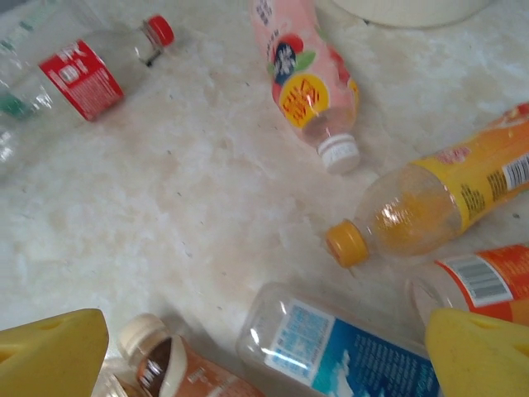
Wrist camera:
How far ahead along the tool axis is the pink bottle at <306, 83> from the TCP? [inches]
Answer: 8.0 in
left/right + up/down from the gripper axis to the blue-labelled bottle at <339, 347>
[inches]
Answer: Right: 1.6 in, down: 3.1 in
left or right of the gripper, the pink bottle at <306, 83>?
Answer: Right
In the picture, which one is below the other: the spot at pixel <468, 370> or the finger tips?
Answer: The spot at pixel <468, 370>
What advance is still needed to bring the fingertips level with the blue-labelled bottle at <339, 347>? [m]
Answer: 0.058 m
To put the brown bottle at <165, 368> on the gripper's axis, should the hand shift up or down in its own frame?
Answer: Down
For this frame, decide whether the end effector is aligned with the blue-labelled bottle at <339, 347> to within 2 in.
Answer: No
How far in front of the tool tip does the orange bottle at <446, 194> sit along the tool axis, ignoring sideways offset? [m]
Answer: 0.123 m
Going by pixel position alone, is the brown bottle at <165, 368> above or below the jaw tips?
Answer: Below
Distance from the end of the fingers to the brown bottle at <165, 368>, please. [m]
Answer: 0.140 m
